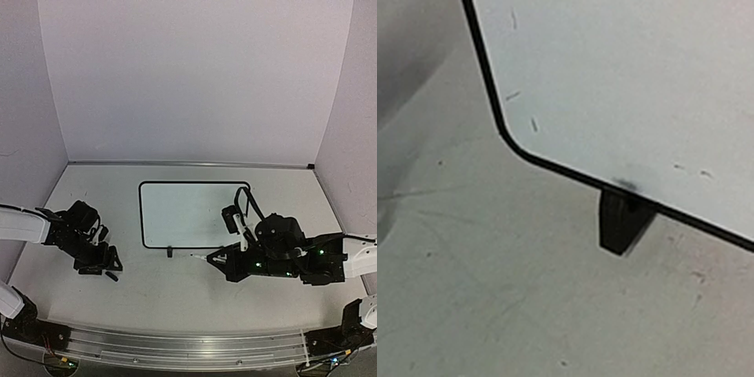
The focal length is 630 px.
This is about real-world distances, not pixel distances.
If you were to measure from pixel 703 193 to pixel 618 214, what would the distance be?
44 mm

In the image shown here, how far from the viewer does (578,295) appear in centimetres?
29.9

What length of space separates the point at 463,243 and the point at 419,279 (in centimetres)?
3.2

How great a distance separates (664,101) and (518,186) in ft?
0.41

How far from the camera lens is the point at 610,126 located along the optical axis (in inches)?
10.82

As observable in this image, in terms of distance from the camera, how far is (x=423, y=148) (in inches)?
15.45

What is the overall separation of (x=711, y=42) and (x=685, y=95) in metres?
0.03

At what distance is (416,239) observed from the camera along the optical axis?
0.35 m

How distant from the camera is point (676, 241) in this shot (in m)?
0.30

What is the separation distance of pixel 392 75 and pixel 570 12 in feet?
0.78

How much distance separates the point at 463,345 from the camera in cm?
30.4

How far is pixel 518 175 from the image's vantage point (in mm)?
353

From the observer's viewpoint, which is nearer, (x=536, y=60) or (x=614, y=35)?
(x=614, y=35)

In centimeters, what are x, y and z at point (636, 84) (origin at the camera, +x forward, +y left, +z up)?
(25.0, -2.9, 4.2)

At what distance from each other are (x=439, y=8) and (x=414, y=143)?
136 mm

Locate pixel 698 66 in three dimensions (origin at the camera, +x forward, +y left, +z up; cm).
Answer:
(22.5, -4.9, 4.5)

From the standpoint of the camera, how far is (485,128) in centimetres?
38.2

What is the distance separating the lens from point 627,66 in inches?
9.71

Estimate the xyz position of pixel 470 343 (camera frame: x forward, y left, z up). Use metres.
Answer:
(0.304, 0.047, -0.077)

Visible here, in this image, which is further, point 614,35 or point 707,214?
point 707,214
